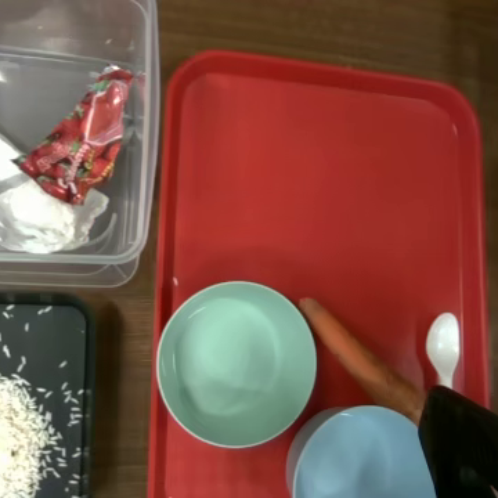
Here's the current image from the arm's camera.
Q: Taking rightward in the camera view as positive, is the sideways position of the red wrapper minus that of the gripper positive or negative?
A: negative
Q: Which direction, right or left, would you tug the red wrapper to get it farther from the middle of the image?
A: left
